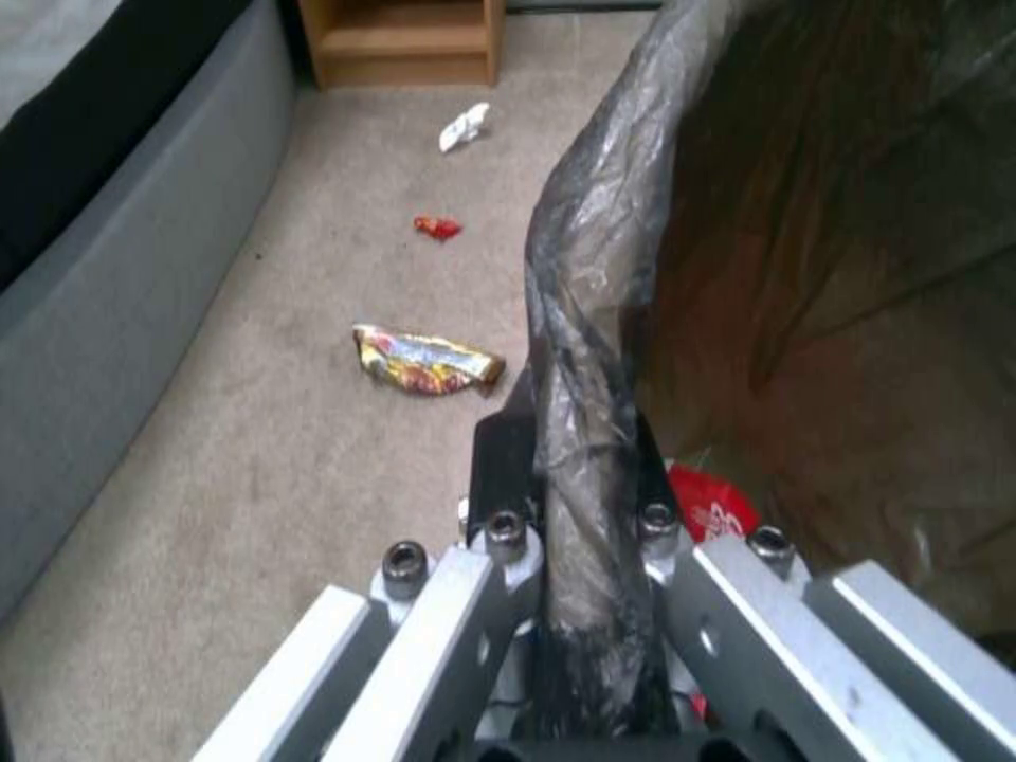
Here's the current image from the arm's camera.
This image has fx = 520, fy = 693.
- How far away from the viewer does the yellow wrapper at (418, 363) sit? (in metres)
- That's 0.700 metres.
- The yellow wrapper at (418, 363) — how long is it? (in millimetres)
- 190 millimetres, roughly.
